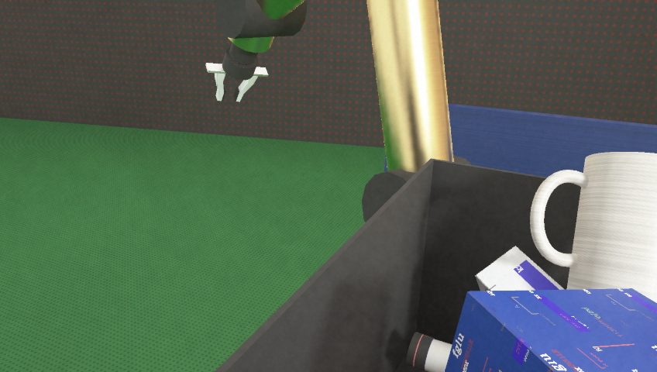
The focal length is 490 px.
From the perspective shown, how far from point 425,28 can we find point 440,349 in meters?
0.345

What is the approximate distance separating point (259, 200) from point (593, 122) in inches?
84.20

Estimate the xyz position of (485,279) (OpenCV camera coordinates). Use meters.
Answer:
(0.134, 0.080, 0.418)

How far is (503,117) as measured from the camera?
0.789 m

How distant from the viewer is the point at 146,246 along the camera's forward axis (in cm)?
221.3

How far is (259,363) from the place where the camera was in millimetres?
245

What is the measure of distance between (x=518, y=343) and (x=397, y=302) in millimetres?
289

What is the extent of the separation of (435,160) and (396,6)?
0.608 ft

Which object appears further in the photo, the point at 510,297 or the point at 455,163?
the point at 455,163

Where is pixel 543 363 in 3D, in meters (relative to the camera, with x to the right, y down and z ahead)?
(0.078, 0.064, 0.179)

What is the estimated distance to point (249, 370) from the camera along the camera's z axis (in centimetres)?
23.7

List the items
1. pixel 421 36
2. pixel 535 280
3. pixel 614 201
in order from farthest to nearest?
pixel 421 36, pixel 535 280, pixel 614 201

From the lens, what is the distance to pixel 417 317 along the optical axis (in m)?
0.569

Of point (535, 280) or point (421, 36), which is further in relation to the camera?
point (421, 36)

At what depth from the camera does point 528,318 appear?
0.677 ft

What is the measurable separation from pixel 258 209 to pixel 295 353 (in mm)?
2351

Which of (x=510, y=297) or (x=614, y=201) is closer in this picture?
(x=510, y=297)

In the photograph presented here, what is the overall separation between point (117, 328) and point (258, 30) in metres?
1.302

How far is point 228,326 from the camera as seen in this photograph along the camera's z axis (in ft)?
5.584

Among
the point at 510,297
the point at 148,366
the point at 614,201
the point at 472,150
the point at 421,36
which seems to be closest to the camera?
the point at 510,297

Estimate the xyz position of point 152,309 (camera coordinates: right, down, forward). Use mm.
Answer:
(-641, 450, 1784)

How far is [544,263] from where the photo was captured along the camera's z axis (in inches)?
18.96

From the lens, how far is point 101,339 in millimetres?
1627
